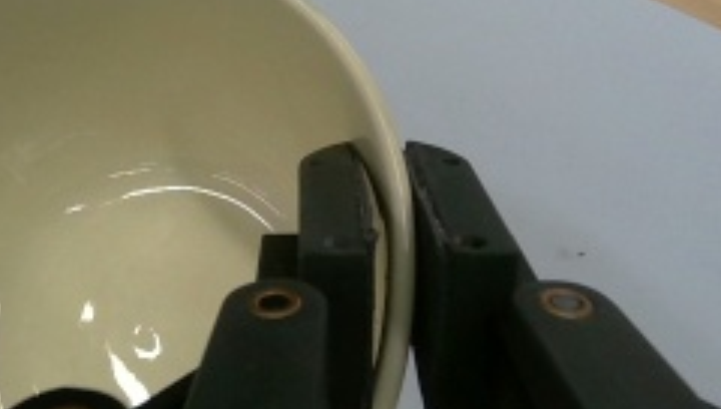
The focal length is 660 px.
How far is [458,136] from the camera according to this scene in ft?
0.88

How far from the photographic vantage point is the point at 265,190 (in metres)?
0.17

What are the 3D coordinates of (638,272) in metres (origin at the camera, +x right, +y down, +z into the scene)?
(0.095, 0.023, 0.231)

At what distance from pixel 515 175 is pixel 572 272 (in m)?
0.04

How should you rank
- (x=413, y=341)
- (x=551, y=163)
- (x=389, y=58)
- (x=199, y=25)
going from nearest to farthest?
(x=413, y=341) → (x=199, y=25) → (x=551, y=163) → (x=389, y=58)

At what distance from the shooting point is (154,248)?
168 millimetres

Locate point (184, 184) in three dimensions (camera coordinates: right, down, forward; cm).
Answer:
(-4.7, -0.5, 17.1)

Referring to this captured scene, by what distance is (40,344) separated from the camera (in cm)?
15.8

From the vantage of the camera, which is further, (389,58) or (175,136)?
(389,58)

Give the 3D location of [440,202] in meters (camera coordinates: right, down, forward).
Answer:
(0.010, 0.000, 0.085)

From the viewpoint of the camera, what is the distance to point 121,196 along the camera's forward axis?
0.554 ft

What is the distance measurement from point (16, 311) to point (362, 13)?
0.702 feet

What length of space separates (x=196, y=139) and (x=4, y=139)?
0.04 metres

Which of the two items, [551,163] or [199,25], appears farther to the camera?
[551,163]

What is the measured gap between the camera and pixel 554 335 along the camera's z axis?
65 millimetres

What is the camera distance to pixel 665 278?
0.23 metres

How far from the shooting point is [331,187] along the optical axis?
8.9 centimetres

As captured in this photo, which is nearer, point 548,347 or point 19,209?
point 548,347

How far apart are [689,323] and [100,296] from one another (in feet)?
0.60

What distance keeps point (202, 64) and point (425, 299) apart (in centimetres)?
9.0

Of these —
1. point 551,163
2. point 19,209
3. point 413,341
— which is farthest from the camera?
point 551,163

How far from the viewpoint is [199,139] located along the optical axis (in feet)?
0.54

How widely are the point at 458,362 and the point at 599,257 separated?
0.17 m
